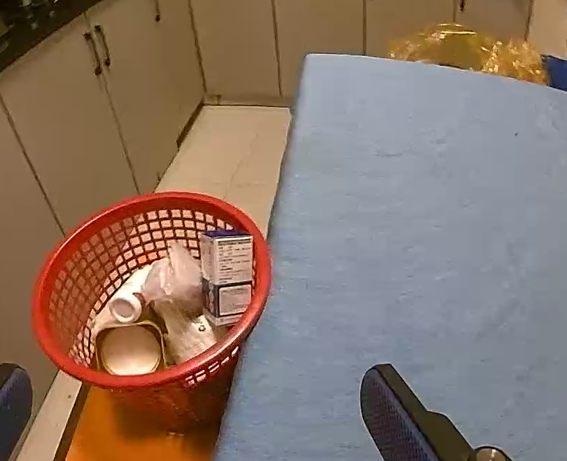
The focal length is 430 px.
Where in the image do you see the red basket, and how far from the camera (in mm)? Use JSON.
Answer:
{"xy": [59, 286], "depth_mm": 356}

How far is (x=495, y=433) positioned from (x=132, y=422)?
36.3 centimetres

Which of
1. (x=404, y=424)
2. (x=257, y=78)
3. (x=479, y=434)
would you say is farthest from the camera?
(x=257, y=78)

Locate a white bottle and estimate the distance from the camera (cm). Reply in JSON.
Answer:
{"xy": [129, 299], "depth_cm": 35.3}

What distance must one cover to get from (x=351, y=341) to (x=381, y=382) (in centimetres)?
20.2

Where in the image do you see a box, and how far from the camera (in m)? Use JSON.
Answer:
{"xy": [226, 274], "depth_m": 0.354}

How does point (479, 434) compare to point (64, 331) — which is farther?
point (64, 331)

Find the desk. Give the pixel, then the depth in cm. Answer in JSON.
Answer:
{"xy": [479, 216], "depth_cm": 39.8}

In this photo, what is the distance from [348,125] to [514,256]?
24.8cm

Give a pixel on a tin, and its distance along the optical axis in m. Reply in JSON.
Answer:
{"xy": [129, 347], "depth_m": 0.371}

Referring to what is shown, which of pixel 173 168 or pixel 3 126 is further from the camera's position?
pixel 173 168

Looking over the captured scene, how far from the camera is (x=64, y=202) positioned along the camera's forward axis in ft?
3.21

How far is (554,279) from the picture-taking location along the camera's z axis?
343mm

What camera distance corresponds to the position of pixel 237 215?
1.268 ft

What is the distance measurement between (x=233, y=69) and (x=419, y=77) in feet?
4.56

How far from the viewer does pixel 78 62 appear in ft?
3.12

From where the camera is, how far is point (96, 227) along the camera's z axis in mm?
394

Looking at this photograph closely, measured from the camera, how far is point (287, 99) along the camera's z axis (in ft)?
6.28

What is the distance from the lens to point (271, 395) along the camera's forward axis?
272mm

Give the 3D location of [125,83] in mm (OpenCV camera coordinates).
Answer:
(-474, -465, 1215)

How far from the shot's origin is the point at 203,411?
37.0 cm

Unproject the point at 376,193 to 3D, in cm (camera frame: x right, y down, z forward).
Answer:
(9.3, -3.6, 41.7)
